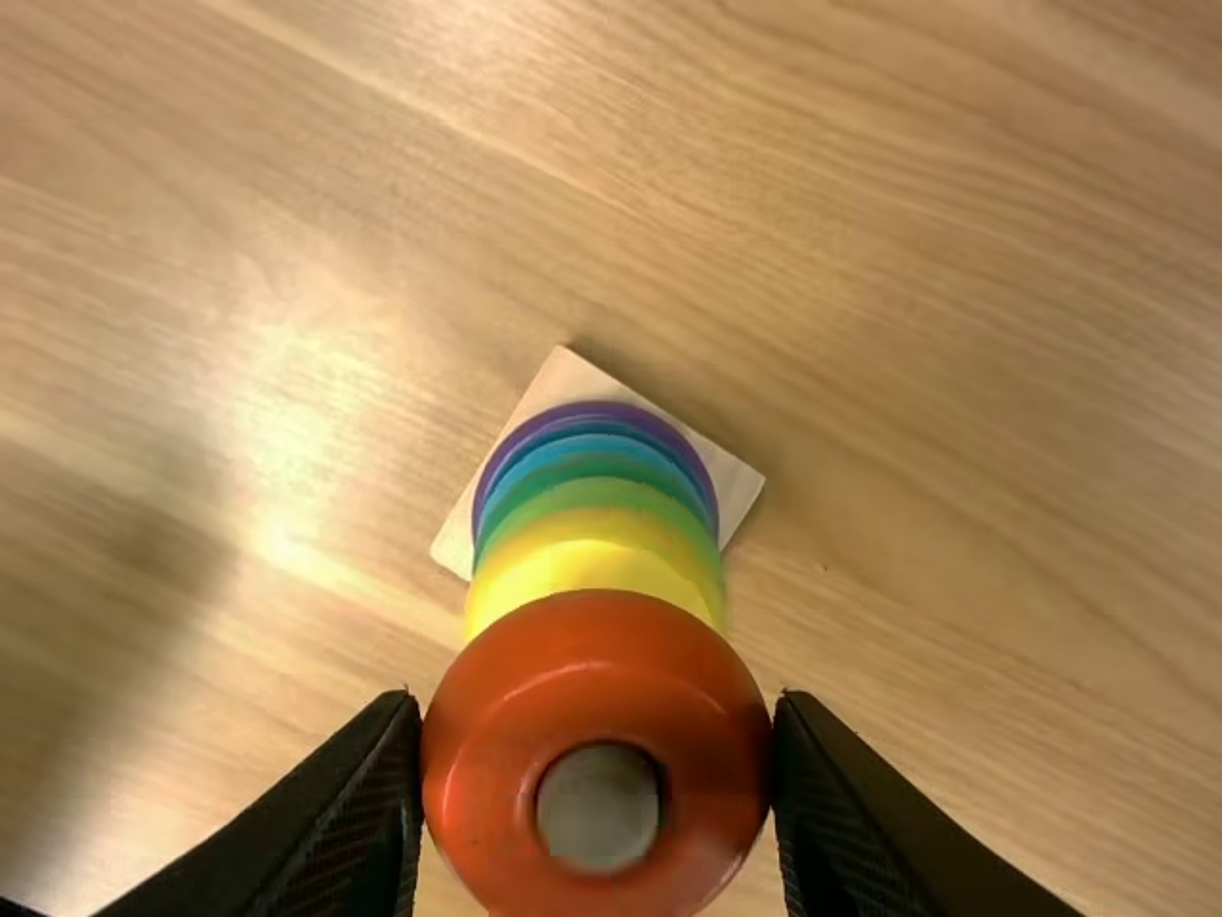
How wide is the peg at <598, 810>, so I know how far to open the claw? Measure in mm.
14
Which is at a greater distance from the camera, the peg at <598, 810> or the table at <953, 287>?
table
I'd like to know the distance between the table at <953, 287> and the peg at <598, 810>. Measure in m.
0.235
